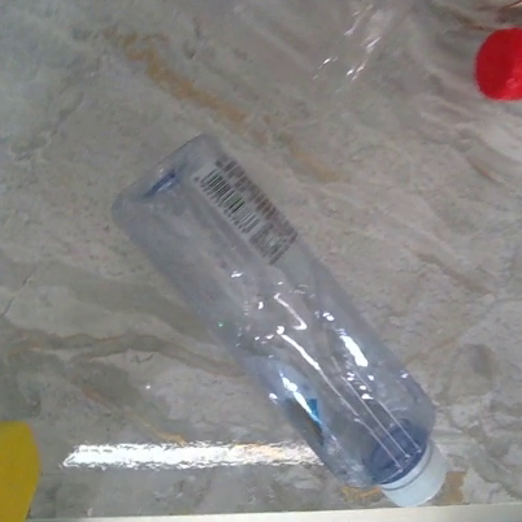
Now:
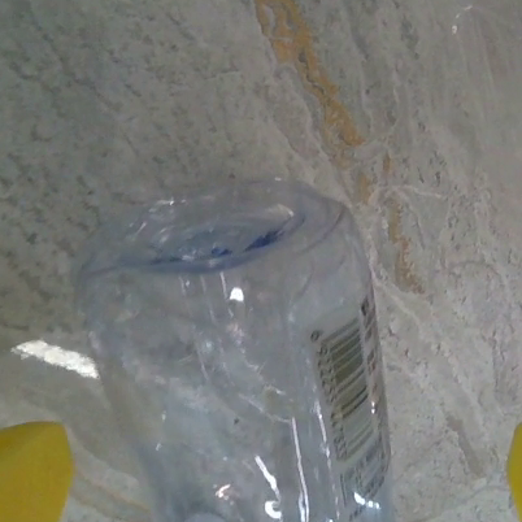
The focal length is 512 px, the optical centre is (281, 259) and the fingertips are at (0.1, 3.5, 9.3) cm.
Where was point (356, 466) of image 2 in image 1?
[257, 236]
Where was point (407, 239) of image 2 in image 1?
[308, 153]
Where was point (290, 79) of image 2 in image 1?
[189, 106]
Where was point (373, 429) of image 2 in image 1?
[260, 219]
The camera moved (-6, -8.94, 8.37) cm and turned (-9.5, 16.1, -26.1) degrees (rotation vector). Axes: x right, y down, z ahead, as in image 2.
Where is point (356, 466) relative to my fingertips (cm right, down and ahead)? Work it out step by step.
Same point in image 1: (257, 236)
Lens distortion: small
Corrected for the turn = (257, 236) rotated by (9.5, -16.1, 26.1) degrees = (144, 106)
Parallax in y = 106 - 466 = -360 px
Pixels from centre = 106 - 259 = -153 px
Depth = (focal length * move down - pixels from centre * move ahead) / parallax = (512 * (-8.94) - (-153) * 8.37) / (-360) = (-4577.28 - (-1280.61)) / (-360) = -3296.67 / (-360) = 9.2 cm
Right of the camera = (x - centre x) * depth / focal length = (356 - 281) * 9.2 / 512 = 1.3 cm
Down from the camera = (y - centre y) * depth / focal length = (466 - 259) * 9.2 / 512 = 3.7 cm
From the fingertips = (right, down, depth) - fingertips = (1.3, 3.7, 9.2) - (0.1, 3.5, 9.3) = (1.2, 0.2, -0.1) cm
Between the fingers? yes
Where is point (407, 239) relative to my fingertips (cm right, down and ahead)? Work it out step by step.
Same point in image 1: (308, 153)
Lens distortion: small
Corrected for the turn = (308, 153) rotated by (9.5, -16.1, 26.1) degrees = (232, 52)
Parallax in y = 52 - 239 = -187 px
Pixels from centre = 52 - 259 = -207 px
Depth = (focal length * move down - pixels from centre * move ahead) / parallax = (512 * (-8.94) - (-207) * 8.37) / (-187) = (-4577.28 - (-1732.59)) / (-187) = -2844.69 / (-187) = 15.2 cm
Right of the camera = (x - centre x) * depth / focal length = (407 - 281) * 15.2 / 512 = 3.7 cm
Down from the camera = (y - centre y) * depth / focal length = (239 - 259) * 15.2 / 512 = -0.6 cm
From the fingertips = (right, down, depth) - fingertips = (3.7, -0.6, 15.2) - (0.1, 3.5, 9.3) = (3.6, -4.1, 5.9) cm
Between the fingers? no
